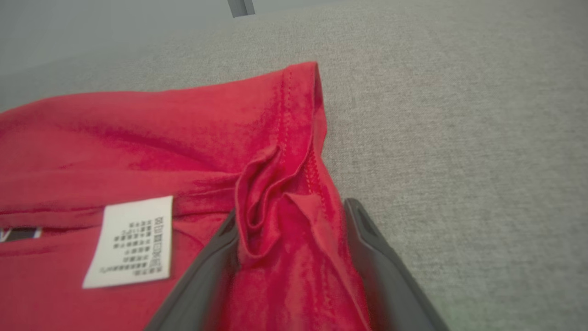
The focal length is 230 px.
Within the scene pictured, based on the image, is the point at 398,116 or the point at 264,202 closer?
the point at 264,202

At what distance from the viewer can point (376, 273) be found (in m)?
0.07

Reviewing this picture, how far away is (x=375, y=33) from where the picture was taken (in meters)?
0.17

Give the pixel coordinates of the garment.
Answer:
[138, 128]

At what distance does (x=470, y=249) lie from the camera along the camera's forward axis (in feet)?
0.26

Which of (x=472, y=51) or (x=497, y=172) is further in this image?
(x=472, y=51)

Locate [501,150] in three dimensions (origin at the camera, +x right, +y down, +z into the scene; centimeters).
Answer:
(9.4, -1.5, 9.9)

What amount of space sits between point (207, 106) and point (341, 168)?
0.07 meters

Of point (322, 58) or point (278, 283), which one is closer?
point (278, 283)

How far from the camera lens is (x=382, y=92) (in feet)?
0.42

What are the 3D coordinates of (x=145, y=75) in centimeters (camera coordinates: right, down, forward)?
(-12.0, -8.8, 18.1)

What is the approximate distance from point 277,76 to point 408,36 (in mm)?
116

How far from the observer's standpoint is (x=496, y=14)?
0.17 meters

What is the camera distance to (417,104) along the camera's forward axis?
0.393 feet

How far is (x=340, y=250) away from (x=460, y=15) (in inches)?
8.61

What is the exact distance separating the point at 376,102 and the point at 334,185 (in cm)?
6.0

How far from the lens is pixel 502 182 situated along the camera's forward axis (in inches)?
3.59

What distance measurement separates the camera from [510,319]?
6.8cm
